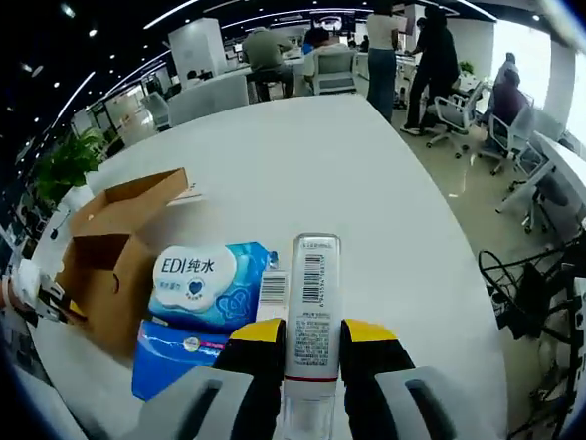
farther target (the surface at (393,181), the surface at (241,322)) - The surface at (393,181).
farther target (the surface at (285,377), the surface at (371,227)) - The surface at (371,227).
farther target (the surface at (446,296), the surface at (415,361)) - The surface at (446,296).
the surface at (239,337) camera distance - 8cm.
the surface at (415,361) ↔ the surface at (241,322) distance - 19cm.
